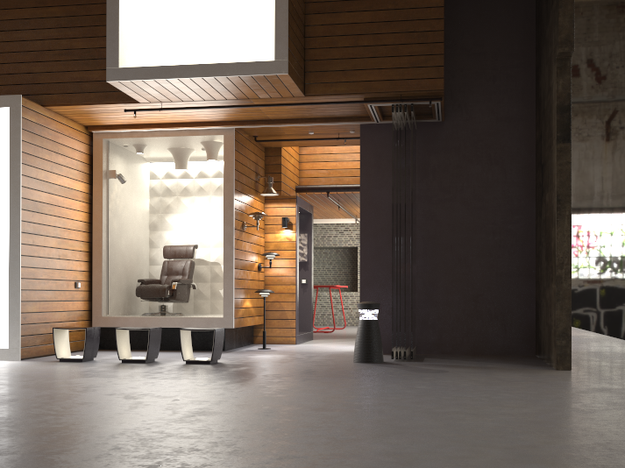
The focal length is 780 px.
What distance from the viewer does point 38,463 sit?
346cm

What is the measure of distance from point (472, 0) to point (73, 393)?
723 cm

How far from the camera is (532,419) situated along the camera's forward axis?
15.3 feet

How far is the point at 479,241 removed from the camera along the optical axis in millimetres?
10012

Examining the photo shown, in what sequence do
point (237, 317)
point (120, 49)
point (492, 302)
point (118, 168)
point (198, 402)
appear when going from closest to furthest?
point (198, 402)
point (120, 49)
point (492, 302)
point (237, 317)
point (118, 168)

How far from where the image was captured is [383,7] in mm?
9037

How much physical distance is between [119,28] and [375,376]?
4.65 metres

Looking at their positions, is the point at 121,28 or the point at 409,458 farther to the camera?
the point at 121,28

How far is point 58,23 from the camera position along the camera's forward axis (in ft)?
32.0

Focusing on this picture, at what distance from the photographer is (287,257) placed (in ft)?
39.6

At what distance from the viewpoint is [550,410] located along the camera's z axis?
16.5ft

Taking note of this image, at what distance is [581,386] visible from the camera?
6362mm

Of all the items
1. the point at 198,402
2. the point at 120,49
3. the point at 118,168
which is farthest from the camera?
the point at 118,168

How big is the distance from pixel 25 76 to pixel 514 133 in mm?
6154

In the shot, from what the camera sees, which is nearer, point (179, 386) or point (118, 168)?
point (179, 386)

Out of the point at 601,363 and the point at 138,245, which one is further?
the point at 138,245

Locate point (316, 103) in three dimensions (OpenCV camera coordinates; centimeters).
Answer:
(5, -151, 917)

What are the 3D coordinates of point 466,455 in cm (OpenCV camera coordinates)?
(73, 105, 360)

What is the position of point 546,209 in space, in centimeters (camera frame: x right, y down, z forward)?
(264, -27, 875)

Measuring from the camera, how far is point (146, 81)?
856 centimetres

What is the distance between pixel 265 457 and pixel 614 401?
305 cm

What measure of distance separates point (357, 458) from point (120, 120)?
25.7 feet

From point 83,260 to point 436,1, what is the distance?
18.6 feet
